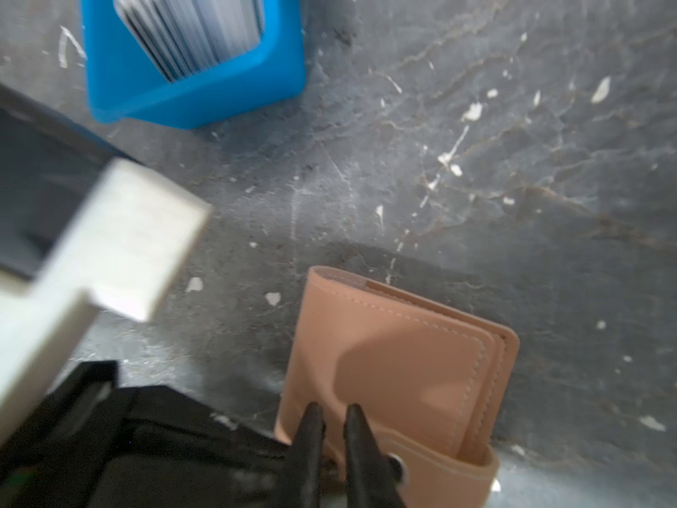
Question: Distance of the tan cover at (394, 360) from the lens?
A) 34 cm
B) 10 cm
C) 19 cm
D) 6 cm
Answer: B)

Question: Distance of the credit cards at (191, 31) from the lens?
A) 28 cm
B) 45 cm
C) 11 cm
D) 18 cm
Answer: C)

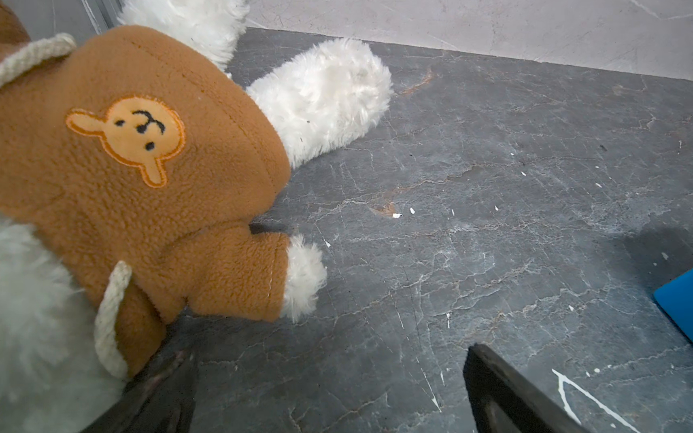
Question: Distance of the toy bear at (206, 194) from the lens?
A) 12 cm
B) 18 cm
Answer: A)

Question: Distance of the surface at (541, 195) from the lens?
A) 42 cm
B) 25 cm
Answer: B)

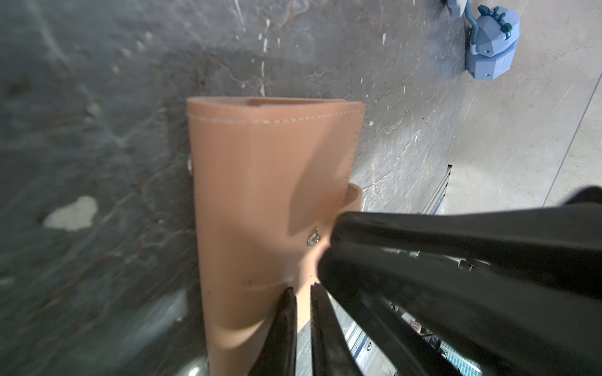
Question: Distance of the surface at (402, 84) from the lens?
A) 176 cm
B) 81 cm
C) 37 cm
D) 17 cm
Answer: D)

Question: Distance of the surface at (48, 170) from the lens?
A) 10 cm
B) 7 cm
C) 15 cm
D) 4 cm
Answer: D)

